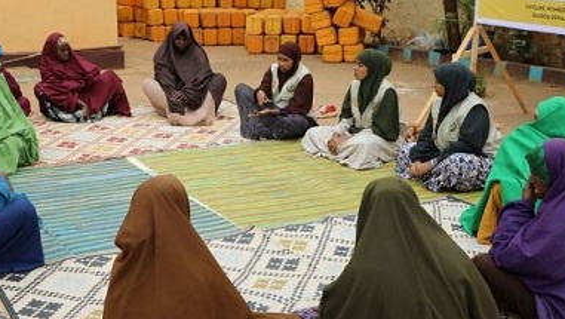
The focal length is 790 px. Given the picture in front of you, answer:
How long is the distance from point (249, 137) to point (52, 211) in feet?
7.76

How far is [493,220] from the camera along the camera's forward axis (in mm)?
4220

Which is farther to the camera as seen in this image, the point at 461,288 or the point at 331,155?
the point at 331,155

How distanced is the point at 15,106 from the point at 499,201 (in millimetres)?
3676

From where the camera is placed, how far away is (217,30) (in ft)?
46.3

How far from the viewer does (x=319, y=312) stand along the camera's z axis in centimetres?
272

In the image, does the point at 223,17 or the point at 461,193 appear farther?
the point at 223,17

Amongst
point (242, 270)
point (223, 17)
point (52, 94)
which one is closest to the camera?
point (242, 270)

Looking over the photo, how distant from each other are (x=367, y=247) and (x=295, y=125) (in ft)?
13.5

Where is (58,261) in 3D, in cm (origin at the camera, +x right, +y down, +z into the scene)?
(-112, 51, 391)

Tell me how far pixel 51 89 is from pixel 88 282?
13.1 feet

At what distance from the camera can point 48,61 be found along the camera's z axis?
7258mm

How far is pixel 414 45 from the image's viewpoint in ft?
38.4

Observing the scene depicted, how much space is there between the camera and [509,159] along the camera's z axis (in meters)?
4.10

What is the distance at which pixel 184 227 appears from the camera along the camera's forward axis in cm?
233

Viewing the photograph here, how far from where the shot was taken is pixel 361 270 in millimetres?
2509

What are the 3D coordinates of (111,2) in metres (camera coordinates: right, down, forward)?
(-2.34, -2.16, 10.77)

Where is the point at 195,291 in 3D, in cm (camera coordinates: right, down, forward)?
(-26, 39, 232)

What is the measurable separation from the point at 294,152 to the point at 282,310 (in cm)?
293

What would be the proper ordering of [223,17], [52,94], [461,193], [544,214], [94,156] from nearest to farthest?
[544,214] < [461,193] < [94,156] < [52,94] < [223,17]

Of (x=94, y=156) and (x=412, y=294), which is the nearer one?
(x=412, y=294)

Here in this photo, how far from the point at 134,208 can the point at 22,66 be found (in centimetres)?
853

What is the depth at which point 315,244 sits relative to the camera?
13.8ft
